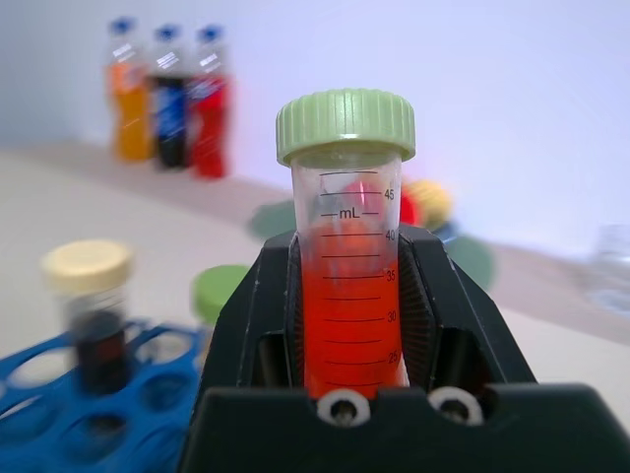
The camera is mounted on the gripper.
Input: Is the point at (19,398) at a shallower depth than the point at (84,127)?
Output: yes
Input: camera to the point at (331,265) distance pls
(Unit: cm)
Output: about 8.4 cm
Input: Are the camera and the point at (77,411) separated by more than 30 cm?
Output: no
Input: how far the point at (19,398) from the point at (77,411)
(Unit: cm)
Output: about 3.2 cm
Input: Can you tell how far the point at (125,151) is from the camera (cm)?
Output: about 75.1 cm
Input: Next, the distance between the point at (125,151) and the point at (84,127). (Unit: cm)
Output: about 17.9 cm
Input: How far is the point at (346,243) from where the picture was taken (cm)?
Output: about 8.2 cm
